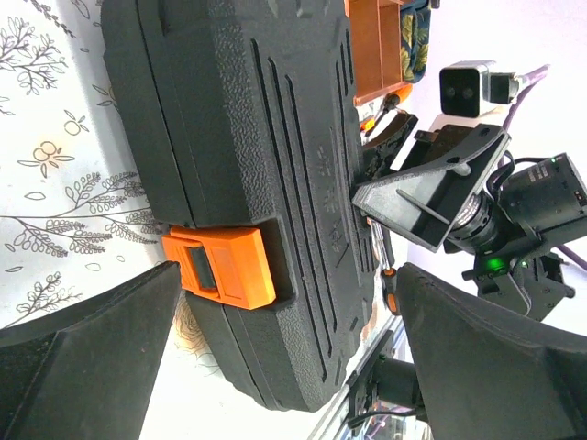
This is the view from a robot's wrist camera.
Operator: To head to the tool case near (233, 89), should the orange latch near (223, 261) move down or up in the image?
Robot: up
Operator: do the fingertips overshoot the tool case near (233, 89) when the gripper goes 1cm forward? Reply YES or NO.
Robot: NO
Operator: From the tool case near (233, 89), is the gripper toward the right or left edge of the image?
Robot: right
Operator: Relative to the gripper, is the orange latch on the right? Reply YES or NO.
Robot: NO
